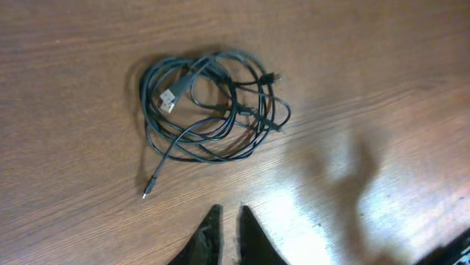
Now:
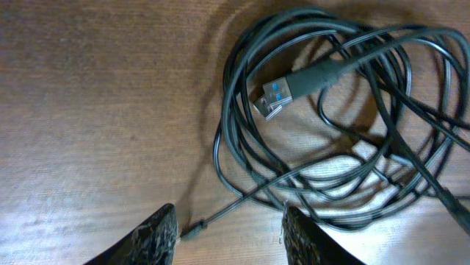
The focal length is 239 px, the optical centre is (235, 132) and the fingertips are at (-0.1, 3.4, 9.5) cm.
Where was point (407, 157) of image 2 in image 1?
[247, 110]
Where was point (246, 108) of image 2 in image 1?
[156, 110]
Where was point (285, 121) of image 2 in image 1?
[180, 111]
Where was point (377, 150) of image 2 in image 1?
[230, 111]
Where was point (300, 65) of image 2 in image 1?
[176, 82]
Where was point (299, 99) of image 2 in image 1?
[184, 99]
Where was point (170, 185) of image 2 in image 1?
[130, 165]
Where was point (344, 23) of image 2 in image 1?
[187, 59]
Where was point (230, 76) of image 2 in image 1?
[142, 96]
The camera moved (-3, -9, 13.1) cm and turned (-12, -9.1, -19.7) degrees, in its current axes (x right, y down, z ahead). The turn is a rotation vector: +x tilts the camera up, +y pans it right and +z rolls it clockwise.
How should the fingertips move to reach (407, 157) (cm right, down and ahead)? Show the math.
In image 1: (247, 110)
Lens distortion: small
With the camera's turn undone = (247, 110) rotated by (12, 9.1, 19.7) degrees = (303, 70)
Disparity in x = 303 - 407 = -104 px
Pixels from centre = 303 - 235 = 68 px
Depth = (focal length * move right - pixels from centre * move ahead) / disparity = (239 * (-3) - 68 * 13.1) / (-104) = (-717 - 890.8) / (-104) = -1607.8 / (-104) = 15.5 cm
Right of the camera = (x - centre x) * depth / focal length = (407 - 235) * 15.5 / 239 = 11.2 cm
Down from the camera = (y - centre y) * depth / focal length = (157 - 132) * 15.5 / 239 = 1.6 cm
Offset = (right, down, depth) - fingertips = (11.2, 1.6, 15.5) - (-0.1, 3.4, 9.5) = (11.3, -1.8, 6.0) cm
Between the fingers? no
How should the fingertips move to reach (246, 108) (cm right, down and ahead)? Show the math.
In image 1: (156, 110)
Lens distortion: small
With the camera's turn undone = (156, 110) rotated by (12, 9.1, 19.7) degrees = (213, 41)
Disparity in y = 41 - 108 = -67 px
Pixels from centre = 41 - 132 = -91 px
Depth = (focal length * move down - pixels from centre * move ahead) / disparity = (239 * (-9) - (-91) * 13.1) / (-67) = (-2151 - (-1192.1)) / (-67) = -958.9 / (-67) = 14.3 cm
Right of the camera = (x - centre x) * depth / focal length = (246 - 235) * 14.3 / 239 = 0.7 cm
Down from the camera = (y - centre y) * depth / focal length = (108 - 132) * 14.3 / 239 = -1.4 cm
Offset = (right, down, depth) - fingertips = (0.7, -1.4, 14.3) - (-0.1, 3.4, 9.5) = (0.8, -4.8, 4.8) cm
Between the fingers? no
